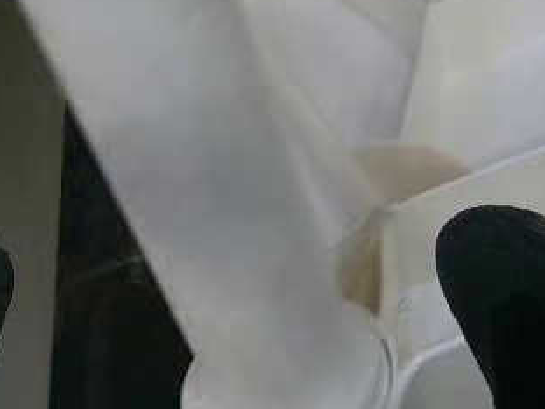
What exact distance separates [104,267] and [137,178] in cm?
19.9

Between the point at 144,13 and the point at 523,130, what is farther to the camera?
the point at 523,130

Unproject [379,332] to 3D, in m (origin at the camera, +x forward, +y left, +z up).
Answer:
(0.192, -0.027, -0.033)

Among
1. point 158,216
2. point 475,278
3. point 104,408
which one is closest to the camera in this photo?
point 475,278

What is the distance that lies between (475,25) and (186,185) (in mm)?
236

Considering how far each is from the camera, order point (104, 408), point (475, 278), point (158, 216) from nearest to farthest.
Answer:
point (475, 278) < point (158, 216) < point (104, 408)

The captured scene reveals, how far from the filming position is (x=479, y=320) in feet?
0.32

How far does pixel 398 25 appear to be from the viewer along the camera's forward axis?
0.38 metres

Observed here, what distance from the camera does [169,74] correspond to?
124mm

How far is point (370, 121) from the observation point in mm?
316

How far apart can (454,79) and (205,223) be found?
0.683 ft

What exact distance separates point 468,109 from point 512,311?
0.23m

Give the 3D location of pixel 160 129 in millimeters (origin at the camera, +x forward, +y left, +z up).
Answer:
(129, 21, 14)

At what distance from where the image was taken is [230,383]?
0.590 feet

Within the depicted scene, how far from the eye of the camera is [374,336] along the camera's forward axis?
19.0 centimetres

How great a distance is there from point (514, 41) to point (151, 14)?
251 millimetres

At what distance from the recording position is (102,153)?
138 mm

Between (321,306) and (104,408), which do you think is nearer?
(321,306)

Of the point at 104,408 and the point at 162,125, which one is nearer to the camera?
the point at 162,125

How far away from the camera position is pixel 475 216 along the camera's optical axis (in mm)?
102

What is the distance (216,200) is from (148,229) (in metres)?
0.02

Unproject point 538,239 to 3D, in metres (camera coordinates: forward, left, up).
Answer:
(0.089, -0.031, -0.004)

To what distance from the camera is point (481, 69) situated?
32.4cm
